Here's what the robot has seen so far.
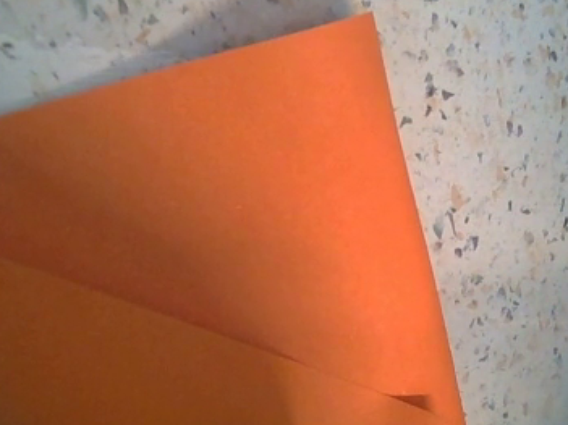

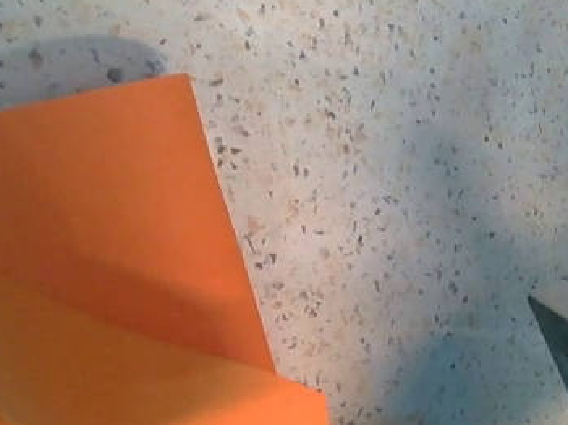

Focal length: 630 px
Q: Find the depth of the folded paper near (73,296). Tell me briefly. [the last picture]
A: Looks like 120 millimeters.
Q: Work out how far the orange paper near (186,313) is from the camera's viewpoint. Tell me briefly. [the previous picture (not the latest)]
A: The depth is 78 millimeters.
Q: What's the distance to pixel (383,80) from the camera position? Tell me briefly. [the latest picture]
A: Maybe 181 millimeters.
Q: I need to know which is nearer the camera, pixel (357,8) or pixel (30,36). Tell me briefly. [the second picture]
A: Going with pixel (30,36).
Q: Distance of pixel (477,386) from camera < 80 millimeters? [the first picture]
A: no
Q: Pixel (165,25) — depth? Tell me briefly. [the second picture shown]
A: Approximately 138 millimeters.
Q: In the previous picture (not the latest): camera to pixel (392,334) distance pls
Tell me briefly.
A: 97 millimeters from the camera.
